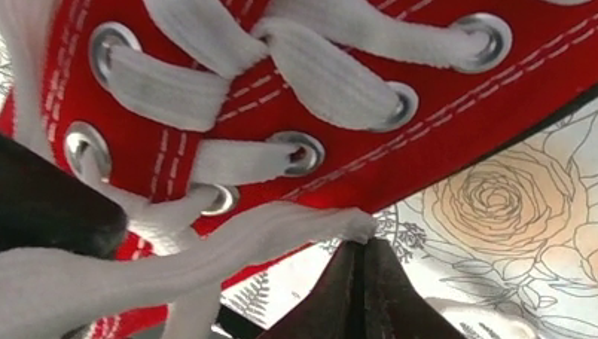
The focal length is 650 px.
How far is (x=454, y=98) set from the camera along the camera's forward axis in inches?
3.65

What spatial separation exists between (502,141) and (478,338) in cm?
10.7

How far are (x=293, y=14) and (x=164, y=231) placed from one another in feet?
0.133

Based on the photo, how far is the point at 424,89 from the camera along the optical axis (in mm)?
91

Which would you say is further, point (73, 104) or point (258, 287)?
point (258, 287)

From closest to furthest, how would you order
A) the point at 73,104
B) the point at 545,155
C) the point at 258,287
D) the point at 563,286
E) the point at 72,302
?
the point at 72,302
the point at 73,104
the point at 545,155
the point at 563,286
the point at 258,287

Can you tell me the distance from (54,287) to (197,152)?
33 millimetres

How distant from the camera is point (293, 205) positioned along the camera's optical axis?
0.112 metres

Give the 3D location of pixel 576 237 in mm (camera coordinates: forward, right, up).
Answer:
(153, 69, -17)

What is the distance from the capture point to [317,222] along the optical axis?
11.4 cm

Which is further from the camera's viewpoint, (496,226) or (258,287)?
(258,287)

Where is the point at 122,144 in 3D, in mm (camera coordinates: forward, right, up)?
(98, -26, 4)

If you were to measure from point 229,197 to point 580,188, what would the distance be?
0.085m

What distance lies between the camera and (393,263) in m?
0.122

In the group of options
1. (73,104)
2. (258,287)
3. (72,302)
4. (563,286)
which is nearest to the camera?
(72,302)

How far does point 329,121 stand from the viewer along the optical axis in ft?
0.302

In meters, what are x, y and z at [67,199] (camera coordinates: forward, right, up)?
(0.081, -0.028, -0.004)

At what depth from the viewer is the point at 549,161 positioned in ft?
0.470

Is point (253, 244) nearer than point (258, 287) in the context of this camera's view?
Yes

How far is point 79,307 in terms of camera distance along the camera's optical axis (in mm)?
76

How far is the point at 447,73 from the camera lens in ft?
0.290

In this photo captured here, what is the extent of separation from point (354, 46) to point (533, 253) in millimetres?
101

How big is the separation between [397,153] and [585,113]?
55 mm
